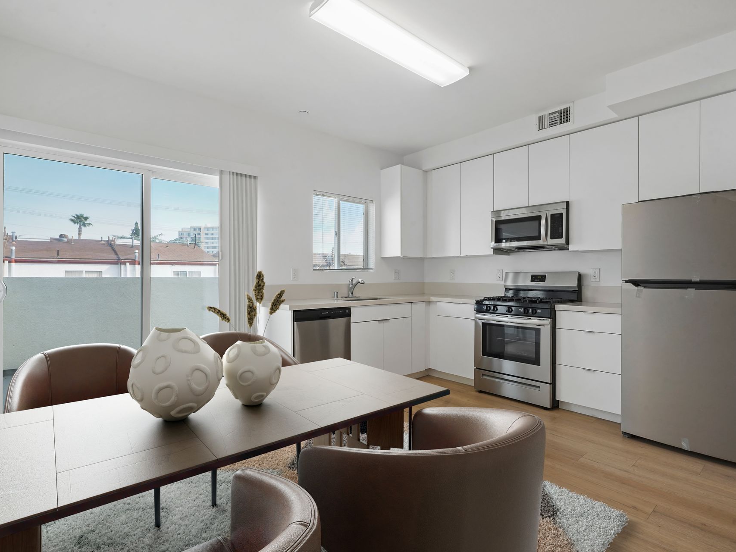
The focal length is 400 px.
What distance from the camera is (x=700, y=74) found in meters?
2.50

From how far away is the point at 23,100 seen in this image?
2601mm

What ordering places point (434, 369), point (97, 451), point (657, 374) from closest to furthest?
point (97, 451), point (657, 374), point (434, 369)

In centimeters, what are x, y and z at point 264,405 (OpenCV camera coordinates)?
(-36, 45, 141)

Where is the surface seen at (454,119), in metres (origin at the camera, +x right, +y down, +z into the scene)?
(0.84, -1.50, 3.82)

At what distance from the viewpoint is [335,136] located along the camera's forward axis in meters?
4.30

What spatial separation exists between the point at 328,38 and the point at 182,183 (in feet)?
5.67

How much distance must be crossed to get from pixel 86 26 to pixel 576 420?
4335 millimetres

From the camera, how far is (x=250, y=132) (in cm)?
365

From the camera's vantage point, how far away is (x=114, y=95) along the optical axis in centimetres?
293

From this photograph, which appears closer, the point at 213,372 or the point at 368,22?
the point at 213,372

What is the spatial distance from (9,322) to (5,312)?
74mm

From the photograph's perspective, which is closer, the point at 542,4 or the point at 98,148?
the point at 542,4

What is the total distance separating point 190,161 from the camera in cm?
326

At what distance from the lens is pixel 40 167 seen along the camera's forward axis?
9.01ft

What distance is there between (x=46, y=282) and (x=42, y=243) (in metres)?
0.27

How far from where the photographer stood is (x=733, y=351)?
7.71 feet

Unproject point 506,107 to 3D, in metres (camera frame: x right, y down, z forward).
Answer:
(1.23, -1.50, 3.52)

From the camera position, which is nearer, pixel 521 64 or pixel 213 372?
pixel 213 372

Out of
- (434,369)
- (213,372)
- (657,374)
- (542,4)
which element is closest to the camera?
(213,372)

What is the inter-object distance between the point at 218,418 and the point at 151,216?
8.07 ft

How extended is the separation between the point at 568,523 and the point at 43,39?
13.3ft

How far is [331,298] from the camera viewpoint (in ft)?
13.9
